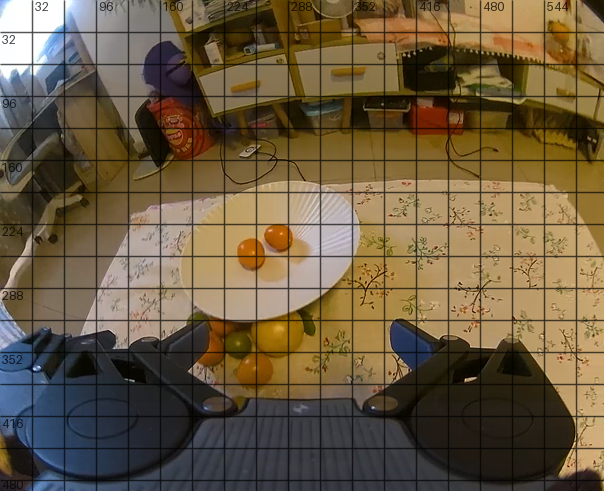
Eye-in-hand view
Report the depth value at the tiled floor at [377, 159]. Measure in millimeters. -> 940 millimeters.
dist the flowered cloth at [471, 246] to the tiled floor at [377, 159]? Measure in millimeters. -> 741 millimeters.
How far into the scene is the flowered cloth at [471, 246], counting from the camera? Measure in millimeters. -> 285 millimeters.
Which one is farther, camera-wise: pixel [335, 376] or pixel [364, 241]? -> Pixel [364, 241].
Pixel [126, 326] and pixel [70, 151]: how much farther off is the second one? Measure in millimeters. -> 855 millimeters.
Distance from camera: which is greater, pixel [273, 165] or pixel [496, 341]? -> Pixel [273, 165].
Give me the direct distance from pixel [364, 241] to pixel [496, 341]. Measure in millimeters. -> 189 millimeters.
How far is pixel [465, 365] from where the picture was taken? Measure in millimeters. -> 73 millimeters.
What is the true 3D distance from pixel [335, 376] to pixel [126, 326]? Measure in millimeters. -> 283 millimeters.
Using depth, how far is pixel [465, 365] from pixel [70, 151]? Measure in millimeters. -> 1930 millimeters.
